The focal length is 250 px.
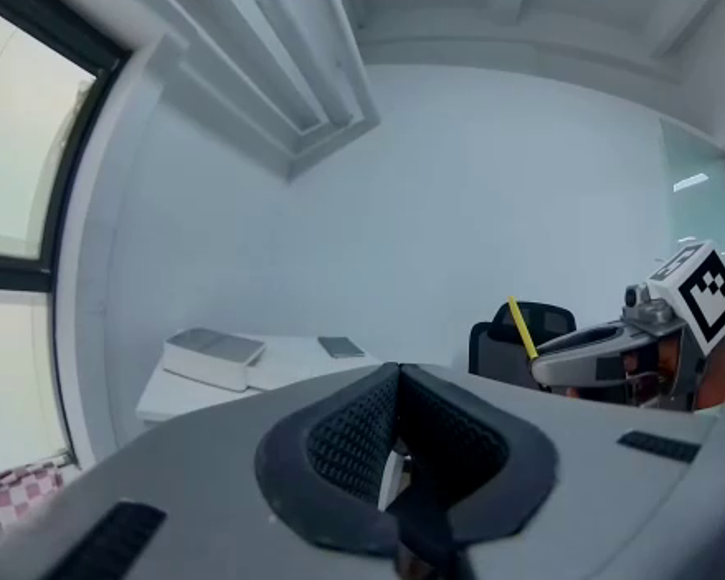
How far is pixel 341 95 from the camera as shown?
1.114 metres

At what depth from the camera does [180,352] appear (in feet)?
2.067

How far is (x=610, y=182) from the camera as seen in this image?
90.4cm

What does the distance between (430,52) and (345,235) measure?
5.085 ft

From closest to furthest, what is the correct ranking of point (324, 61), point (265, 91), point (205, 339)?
point (205, 339)
point (324, 61)
point (265, 91)

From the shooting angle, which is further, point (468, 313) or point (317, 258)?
point (317, 258)

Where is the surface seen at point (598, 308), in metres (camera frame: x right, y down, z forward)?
(1.206, 0.151, 0.976)

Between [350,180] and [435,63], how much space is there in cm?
101.7

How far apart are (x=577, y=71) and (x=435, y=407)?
2.375m

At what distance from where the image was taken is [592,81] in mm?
943

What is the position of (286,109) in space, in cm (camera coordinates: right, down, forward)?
(-49.0, -105.0, 123.7)

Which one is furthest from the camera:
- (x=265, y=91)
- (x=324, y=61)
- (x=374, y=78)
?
(x=374, y=78)

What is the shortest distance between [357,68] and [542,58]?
5.023 feet

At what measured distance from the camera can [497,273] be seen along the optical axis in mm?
1132

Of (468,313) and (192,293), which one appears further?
(468,313)

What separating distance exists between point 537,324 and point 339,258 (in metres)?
1.014

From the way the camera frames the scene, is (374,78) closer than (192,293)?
No

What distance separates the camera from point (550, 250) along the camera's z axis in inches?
41.11

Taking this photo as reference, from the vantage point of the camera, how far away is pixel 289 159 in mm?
1432

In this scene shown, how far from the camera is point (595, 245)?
37.99 inches

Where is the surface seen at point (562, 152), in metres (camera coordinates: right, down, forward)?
(1.110, -0.731, 0.983)

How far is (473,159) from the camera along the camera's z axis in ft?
3.737

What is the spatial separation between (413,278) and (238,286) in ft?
2.998
